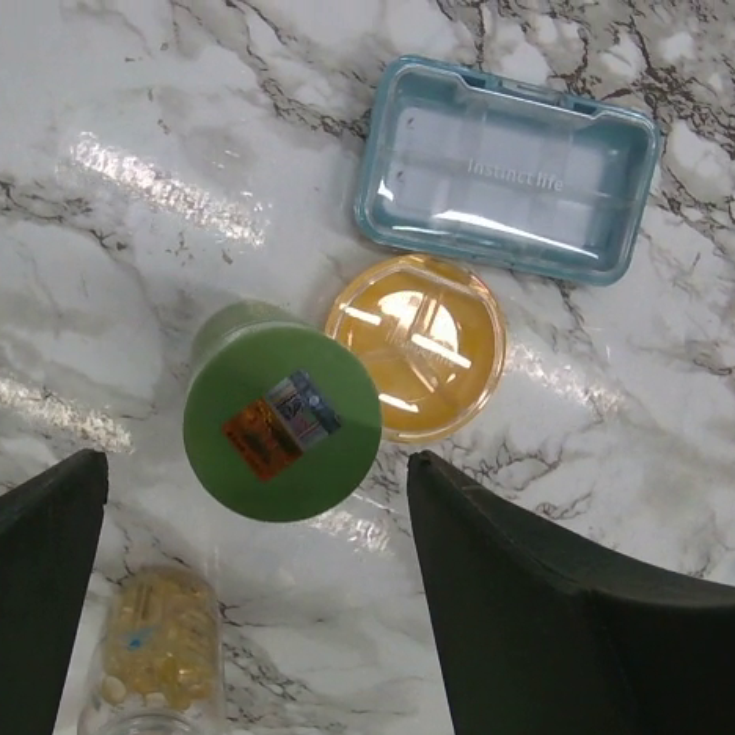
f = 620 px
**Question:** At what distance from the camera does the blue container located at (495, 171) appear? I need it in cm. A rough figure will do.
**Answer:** 24cm

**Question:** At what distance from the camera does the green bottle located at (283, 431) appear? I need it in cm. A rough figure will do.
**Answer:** 15cm

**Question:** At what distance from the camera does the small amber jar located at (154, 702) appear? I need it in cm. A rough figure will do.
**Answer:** 19cm

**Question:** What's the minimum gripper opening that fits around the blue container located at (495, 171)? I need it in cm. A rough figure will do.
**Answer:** 7cm

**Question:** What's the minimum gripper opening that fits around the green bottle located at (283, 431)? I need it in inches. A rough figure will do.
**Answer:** 2in

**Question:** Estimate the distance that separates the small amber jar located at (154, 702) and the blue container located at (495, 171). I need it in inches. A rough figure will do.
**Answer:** 9in

